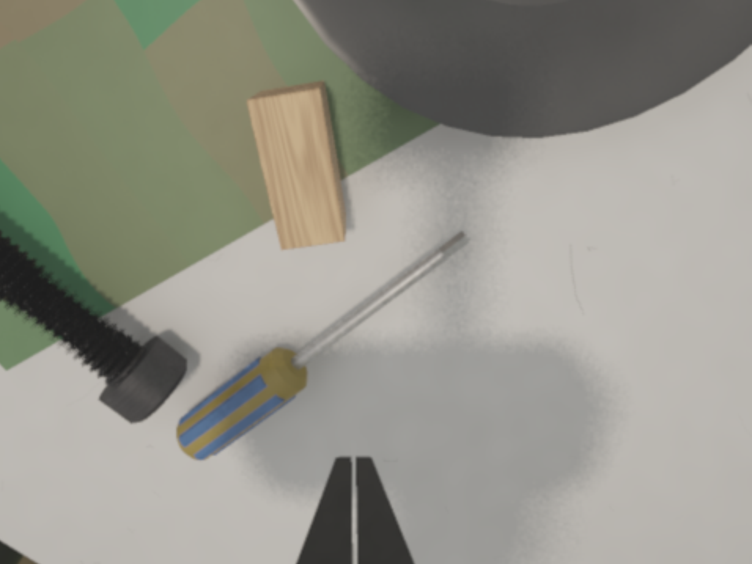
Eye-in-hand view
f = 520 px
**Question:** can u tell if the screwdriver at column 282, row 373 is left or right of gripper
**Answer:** left

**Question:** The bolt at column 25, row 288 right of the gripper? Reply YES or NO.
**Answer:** NO

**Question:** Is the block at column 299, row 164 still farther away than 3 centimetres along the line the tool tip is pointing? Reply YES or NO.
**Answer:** YES

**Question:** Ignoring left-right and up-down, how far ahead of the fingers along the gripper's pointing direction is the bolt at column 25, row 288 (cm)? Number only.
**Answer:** 5.3

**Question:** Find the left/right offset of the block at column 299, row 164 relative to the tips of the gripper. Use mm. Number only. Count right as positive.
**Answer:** -16

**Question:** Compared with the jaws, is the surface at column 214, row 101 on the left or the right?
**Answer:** left

